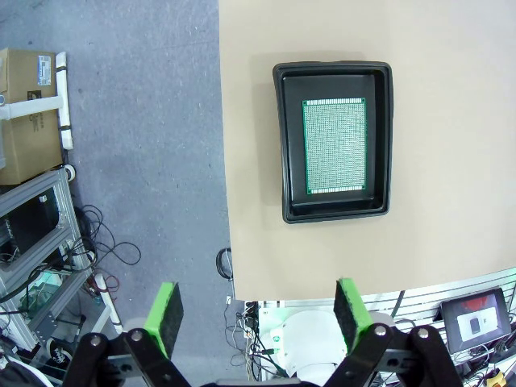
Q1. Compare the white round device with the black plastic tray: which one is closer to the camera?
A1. black plastic tray

